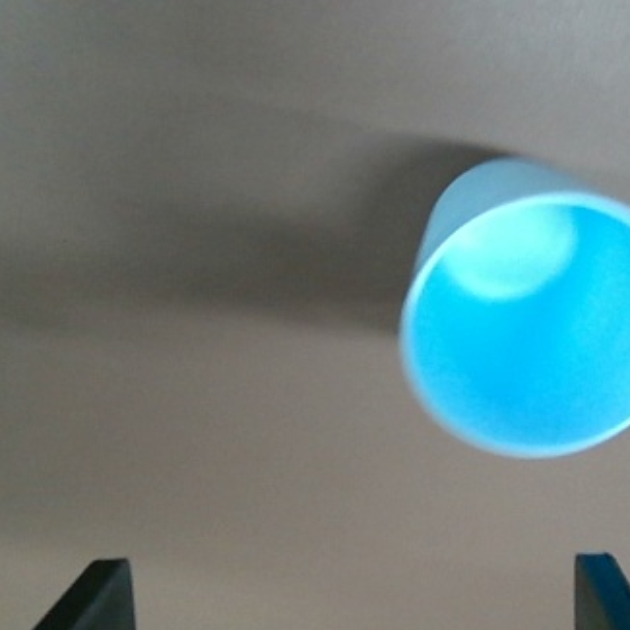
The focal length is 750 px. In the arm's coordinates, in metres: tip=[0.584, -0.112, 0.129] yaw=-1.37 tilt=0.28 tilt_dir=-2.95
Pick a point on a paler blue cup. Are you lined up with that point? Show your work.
Paler blue cup: at (549, 303)
Going straight down, the gripper lands at: (375, 314)
Offset right in the image ≈ 0.062 m
Offset up in the image ≈ 0.011 m
Image right, in the arm's axes = (cos(yaw), sin(yaw)) = (cos(-1.37), sin(-1.37)) = (0.199, -0.980)
Image up, in the arm's axes = (-sin(yaw), cos(yaw)) = (0.980, 0.199)
Move = offset right × image right + offset up × image up = 0.062 × (0.199, -0.980) + 0.011 × (0.980, 0.199) = (0.023, -0.059) m
Goal = tip + move = (0.584, -0.112) + (0.023, -0.059) = (0.607, -0.171) m
Length of the move = √(0.023² + (-0.059)²) = 0.063 m
Lined up (within 0.02 m)? 0.063 ≥ 0.02, so no
